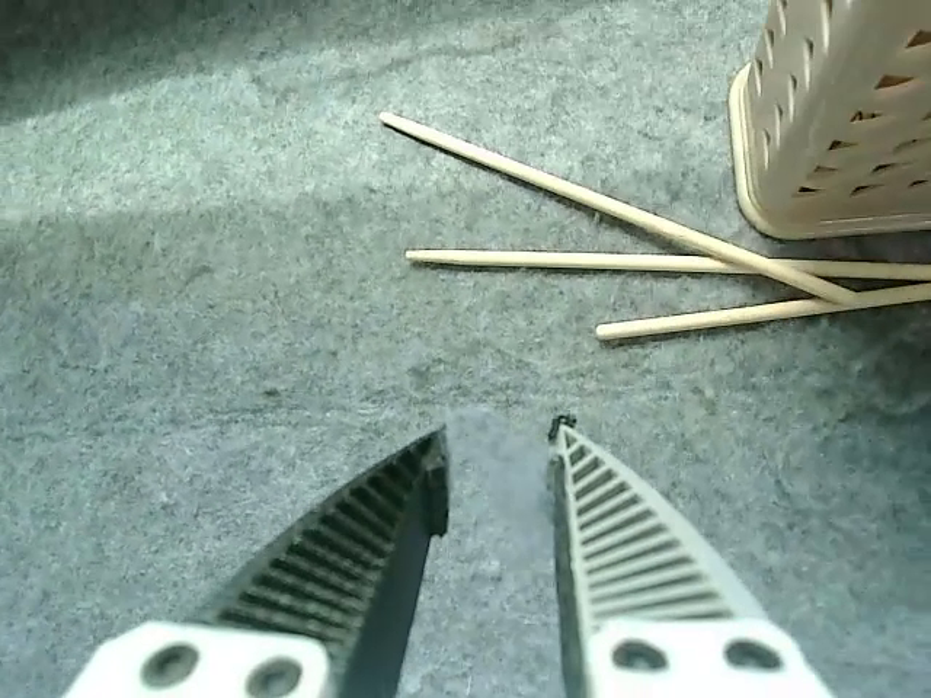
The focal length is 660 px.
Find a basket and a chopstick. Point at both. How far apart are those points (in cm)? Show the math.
Basket: pixel (832, 95), depth ≈ 16.2 cm
Chopstick: pixel (684, 236), depth ≈ 23.8 cm
Difference in the image plane ≈ 2.5 cm
Depth difference = 23.8 - 16.2 = 7.6 cm
Total distance = √(difference in the image plane² + depth difference²) = √(2.5² + 7.6²) = 8.0 cm
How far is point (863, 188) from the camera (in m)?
0.207
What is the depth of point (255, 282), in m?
0.278
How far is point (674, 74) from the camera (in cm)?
25.9
